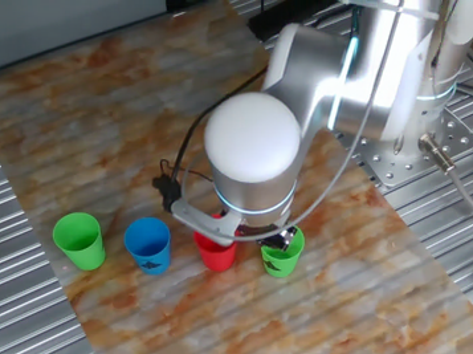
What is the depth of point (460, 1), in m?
0.880
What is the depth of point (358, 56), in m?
0.642
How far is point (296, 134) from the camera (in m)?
0.573
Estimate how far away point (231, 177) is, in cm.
59.1
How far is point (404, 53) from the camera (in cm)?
62.7
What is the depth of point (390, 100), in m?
0.640
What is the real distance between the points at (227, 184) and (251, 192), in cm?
2.6
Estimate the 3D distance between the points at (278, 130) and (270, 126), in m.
0.008
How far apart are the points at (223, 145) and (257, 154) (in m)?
0.033
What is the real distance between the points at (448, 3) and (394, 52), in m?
0.334
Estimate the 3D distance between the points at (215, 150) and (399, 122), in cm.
21.0
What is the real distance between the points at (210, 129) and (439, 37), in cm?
55.0
